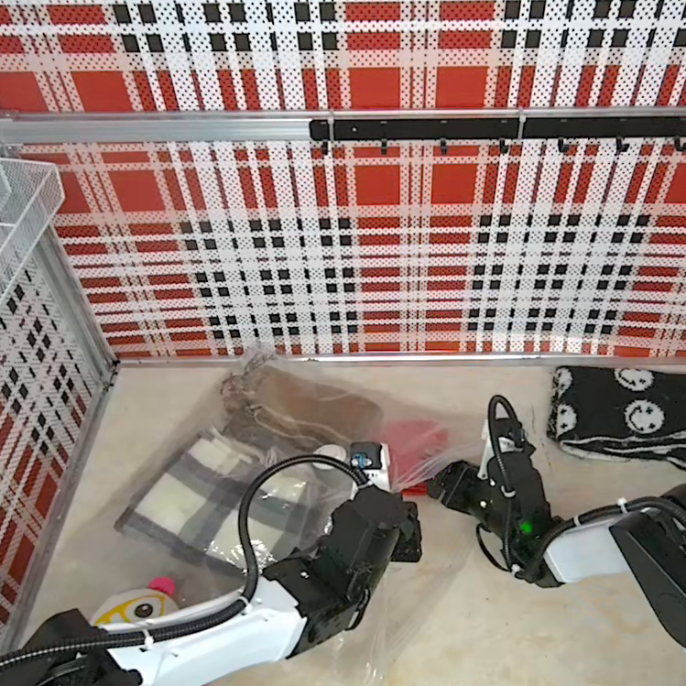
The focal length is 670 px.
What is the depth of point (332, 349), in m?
1.290
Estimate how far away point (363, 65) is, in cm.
87.0
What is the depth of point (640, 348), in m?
1.270
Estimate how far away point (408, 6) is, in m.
0.817
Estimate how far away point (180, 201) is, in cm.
102.7
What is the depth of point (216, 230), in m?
1.072
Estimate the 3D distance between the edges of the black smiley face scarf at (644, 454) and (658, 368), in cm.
16.4
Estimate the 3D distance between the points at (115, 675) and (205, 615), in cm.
8.2
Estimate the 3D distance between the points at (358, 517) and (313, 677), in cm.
34.2
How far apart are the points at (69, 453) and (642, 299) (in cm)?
104.3
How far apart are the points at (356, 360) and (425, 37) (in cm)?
60.2
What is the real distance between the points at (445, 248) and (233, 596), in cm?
73.6
